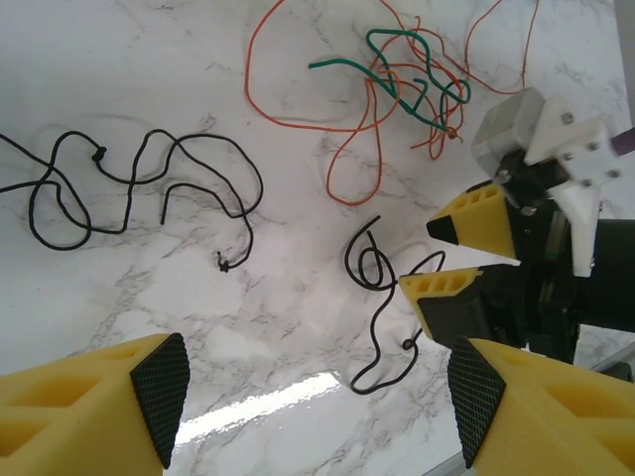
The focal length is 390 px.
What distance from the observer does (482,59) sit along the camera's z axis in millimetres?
388

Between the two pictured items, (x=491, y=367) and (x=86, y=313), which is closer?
(x=491, y=367)

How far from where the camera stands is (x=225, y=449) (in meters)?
0.22

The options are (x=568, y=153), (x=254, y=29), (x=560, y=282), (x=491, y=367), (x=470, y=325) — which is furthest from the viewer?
(x=254, y=29)

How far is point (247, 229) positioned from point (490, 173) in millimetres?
142

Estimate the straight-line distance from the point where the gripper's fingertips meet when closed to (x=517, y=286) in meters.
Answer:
0.13

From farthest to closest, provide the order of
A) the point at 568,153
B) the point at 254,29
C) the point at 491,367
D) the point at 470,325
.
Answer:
the point at 254,29
the point at 470,325
the point at 568,153
the point at 491,367

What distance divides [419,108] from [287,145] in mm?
138

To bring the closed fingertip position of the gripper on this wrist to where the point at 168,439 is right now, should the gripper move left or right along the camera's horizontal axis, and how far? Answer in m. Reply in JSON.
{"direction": "left", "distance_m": 0.034}

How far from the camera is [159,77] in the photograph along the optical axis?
0.22 meters

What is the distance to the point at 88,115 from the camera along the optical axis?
0.662 ft

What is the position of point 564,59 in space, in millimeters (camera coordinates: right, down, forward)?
(310, -222, 478)

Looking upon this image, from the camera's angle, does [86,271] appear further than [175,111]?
No

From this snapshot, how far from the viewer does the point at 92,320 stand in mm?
195

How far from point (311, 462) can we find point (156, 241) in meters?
0.17

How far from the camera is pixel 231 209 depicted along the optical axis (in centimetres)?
23.8

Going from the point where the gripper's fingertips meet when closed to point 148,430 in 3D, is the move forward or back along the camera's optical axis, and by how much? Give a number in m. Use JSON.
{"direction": "back", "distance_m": 0.019}

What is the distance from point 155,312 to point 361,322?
14.2 centimetres

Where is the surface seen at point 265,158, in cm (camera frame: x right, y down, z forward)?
(-3.3, -5.2, 25.3)

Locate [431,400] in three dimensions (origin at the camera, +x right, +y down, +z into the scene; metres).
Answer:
(0.093, 0.132, 0.312)

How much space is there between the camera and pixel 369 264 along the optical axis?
0.29m

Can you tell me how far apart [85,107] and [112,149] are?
24 mm

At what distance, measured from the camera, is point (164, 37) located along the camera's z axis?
225 millimetres

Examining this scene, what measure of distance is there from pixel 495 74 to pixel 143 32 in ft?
1.11

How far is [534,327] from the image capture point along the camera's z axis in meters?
0.18

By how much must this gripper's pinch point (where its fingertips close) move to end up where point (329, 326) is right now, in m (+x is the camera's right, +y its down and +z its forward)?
(0.009, 0.032, 0.173)

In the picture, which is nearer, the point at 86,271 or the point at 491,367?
the point at 491,367
